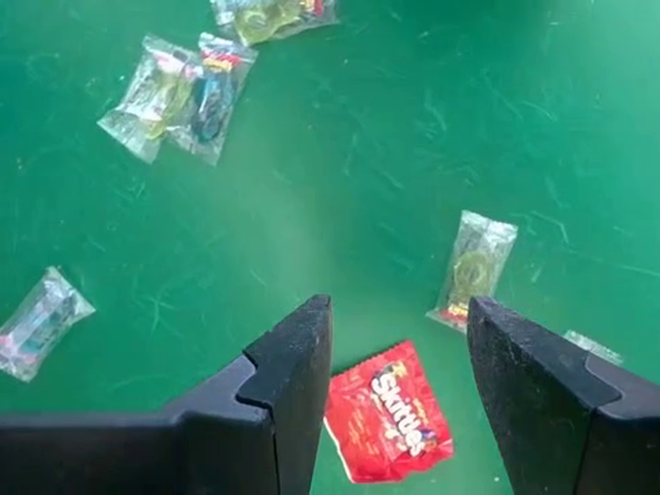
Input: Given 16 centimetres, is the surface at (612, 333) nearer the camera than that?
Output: Nope
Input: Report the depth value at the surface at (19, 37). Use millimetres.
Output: Around 312 millimetres
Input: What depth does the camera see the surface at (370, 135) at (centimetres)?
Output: Around 28.8 centimetres
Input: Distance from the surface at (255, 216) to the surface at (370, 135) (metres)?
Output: Around 0.092 metres
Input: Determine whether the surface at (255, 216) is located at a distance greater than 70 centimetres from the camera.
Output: Nope
